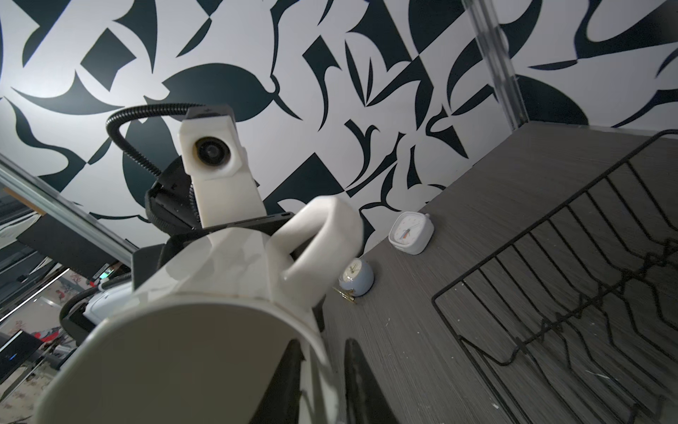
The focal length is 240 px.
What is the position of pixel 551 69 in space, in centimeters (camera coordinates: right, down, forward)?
(48.3, -28.8, 50.2)

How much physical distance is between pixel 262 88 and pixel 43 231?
2.357 feet

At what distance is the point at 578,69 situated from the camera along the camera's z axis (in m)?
0.457

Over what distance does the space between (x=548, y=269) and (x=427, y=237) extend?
21.1 cm

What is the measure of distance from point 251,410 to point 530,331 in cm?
38.4

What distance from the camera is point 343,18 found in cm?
52.2

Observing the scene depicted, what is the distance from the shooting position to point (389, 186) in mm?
692

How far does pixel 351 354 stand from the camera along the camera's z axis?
8.3 centimetres

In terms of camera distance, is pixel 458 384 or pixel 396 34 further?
pixel 396 34

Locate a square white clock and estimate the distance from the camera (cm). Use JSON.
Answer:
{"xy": [410, 232], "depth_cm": 56.4}

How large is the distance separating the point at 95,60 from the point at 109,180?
0.246 meters

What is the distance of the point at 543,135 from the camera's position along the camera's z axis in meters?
0.536

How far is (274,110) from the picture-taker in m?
0.572

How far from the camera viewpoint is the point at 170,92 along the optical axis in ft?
1.734

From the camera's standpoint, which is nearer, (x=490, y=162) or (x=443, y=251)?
(x=443, y=251)

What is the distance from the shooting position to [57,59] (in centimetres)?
48.1

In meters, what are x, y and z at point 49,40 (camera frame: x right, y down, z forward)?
(-0.543, -0.324, 0.469)

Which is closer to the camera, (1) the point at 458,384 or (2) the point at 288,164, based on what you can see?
(1) the point at 458,384

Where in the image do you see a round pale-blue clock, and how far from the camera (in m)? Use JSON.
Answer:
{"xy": [356, 278], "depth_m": 0.570}
